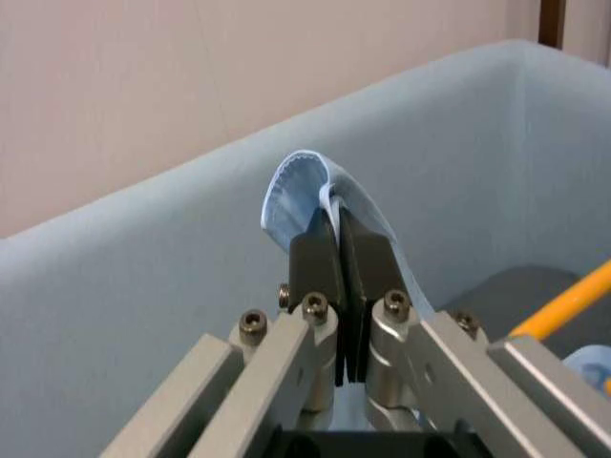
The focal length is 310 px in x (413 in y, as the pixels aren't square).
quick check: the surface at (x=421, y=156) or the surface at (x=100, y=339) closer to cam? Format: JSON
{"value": "surface at (x=100, y=339)"}

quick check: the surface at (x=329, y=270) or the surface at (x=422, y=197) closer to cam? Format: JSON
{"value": "surface at (x=329, y=270)"}

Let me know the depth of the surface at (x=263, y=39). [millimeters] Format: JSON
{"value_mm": 584}

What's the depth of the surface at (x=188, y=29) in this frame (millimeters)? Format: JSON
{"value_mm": 538}

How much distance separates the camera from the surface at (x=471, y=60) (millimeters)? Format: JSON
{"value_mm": 597}

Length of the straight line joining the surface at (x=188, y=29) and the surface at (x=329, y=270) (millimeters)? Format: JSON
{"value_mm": 557}

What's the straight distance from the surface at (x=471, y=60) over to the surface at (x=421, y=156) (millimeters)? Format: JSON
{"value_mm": 174}

